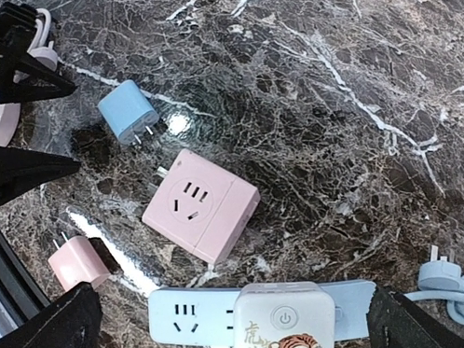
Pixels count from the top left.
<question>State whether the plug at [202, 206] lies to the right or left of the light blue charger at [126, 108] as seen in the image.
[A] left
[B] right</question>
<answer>B</answer>
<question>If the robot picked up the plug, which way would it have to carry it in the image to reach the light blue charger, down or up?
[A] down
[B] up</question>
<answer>B</answer>
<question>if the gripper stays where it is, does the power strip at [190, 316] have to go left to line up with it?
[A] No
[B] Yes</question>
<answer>A</answer>
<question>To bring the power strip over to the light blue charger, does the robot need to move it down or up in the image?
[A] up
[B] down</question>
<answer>A</answer>
